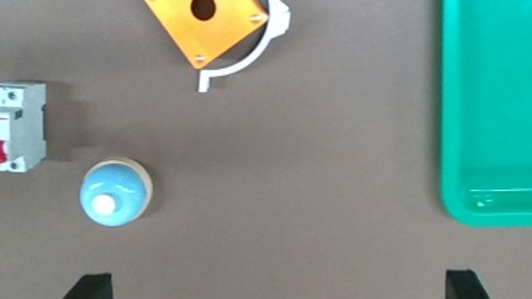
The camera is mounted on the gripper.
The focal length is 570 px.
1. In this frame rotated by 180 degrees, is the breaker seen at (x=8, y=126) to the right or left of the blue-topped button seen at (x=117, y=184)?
right
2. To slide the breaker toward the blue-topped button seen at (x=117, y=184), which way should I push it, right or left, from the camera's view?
right
